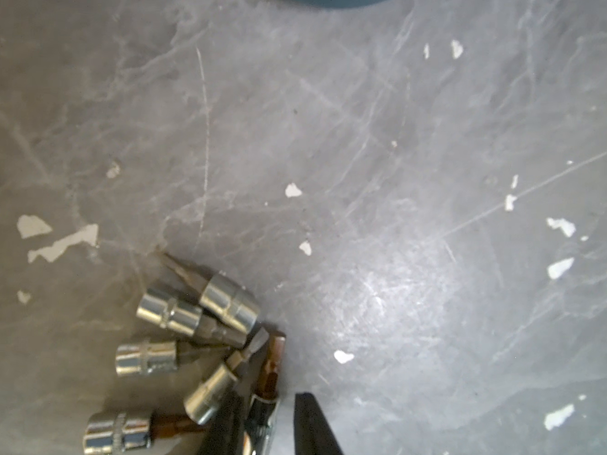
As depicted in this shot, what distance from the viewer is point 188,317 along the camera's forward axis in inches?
3.45

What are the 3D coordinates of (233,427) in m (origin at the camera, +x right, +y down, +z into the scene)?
(-0.019, 0.050, 0.079)

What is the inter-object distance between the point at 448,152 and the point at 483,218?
0.024 m

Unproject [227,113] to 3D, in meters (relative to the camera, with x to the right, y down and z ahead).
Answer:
(-0.024, -0.032, 0.092)

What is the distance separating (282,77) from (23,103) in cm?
7.7

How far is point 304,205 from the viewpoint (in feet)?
0.326

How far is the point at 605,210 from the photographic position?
0.119 m

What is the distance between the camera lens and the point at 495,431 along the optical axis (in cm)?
12.2

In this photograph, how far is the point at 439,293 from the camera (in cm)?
11.1

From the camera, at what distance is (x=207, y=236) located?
0.095m

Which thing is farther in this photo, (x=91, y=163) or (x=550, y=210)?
(x=550, y=210)

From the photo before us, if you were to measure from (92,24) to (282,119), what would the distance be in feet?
0.198

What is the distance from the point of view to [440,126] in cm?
10.5

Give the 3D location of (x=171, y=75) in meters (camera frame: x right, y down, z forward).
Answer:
(-0.040, -0.042, 0.088)

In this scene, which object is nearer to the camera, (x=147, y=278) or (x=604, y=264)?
(x=147, y=278)

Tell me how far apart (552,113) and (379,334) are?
0.087 m

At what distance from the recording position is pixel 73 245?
0.287ft

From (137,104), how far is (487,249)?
121mm

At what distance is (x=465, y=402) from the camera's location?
11.8 centimetres

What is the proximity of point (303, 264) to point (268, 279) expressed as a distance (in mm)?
12
